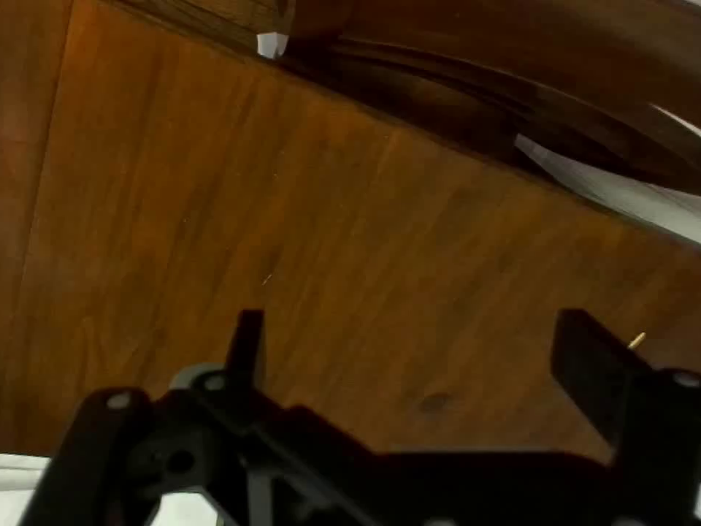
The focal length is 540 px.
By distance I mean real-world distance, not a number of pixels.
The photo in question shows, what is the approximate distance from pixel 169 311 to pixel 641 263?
0.385 m

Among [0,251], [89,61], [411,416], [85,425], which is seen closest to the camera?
[85,425]

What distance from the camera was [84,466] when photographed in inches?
3.43

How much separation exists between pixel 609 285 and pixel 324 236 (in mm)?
246

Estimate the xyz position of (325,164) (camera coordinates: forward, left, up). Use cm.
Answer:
(37.6, 1.8, 6.9)

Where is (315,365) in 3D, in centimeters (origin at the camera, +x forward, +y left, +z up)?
(46.1, 3.1, -8.9)

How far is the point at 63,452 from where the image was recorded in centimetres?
9.2

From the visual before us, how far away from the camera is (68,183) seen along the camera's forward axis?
34.9 centimetres

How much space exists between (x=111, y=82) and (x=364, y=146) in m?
0.169

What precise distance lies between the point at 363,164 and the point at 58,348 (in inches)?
11.09

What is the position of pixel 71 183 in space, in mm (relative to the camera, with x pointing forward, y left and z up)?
(350, 189, 54)

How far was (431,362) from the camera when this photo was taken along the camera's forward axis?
478 millimetres

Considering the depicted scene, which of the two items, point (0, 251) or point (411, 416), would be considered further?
point (411, 416)

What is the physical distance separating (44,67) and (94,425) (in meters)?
0.295

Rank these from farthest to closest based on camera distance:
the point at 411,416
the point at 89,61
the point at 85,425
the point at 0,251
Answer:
the point at 411,416 > the point at 0,251 > the point at 89,61 > the point at 85,425

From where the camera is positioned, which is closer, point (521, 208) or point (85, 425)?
point (85, 425)

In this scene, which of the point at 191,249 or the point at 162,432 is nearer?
the point at 162,432

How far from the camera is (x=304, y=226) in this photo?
1.298 feet

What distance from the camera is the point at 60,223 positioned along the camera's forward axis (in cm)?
36.3

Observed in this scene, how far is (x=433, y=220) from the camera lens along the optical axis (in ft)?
1.349

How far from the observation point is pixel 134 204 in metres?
0.365

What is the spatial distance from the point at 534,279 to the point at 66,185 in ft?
1.191

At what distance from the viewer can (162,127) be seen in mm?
343
